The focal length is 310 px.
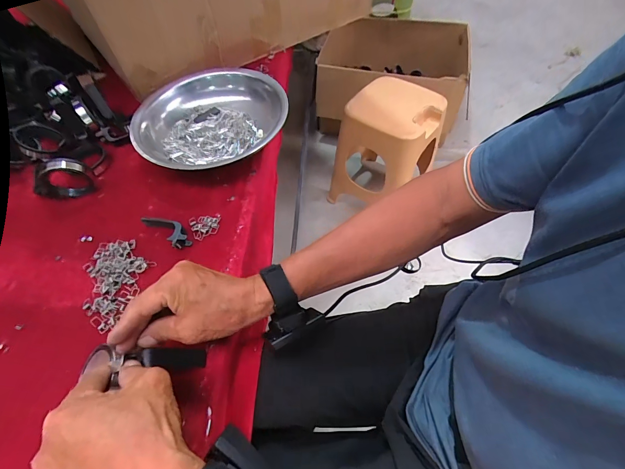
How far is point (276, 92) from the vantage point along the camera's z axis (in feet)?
1.723

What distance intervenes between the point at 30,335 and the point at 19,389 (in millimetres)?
60

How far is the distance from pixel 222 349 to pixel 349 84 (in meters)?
0.943

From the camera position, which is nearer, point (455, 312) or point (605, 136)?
point (605, 136)

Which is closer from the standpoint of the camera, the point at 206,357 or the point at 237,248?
the point at 206,357

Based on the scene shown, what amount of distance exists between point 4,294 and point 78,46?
21.09 inches

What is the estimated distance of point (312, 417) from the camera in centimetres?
40.3

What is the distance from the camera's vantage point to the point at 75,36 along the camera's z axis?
0.632 meters

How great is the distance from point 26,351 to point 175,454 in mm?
294

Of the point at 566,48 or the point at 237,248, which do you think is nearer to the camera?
the point at 237,248

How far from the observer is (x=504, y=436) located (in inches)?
9.99

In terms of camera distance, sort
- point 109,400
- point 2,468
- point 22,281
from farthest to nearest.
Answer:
point 22,281, point 2,468, point 109,400

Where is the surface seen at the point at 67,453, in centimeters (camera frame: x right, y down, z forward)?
(-17.3, 15.4, 21.8)

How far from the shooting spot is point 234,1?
0.530 meters

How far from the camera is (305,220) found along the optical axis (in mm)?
1134

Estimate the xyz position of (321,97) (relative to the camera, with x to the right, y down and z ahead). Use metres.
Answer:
(0.032, -0.469, 1.060)

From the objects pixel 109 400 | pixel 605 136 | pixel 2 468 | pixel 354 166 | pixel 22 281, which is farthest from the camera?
pixel 354 166

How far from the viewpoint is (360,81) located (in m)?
1.024

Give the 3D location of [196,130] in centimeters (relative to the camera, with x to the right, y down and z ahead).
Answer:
(-20.5, -18.5, 54.7)

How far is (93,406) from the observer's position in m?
0.232

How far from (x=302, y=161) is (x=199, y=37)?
0.657 metres

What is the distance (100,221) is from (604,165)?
23.13 inches

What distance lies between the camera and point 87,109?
1.711 feet
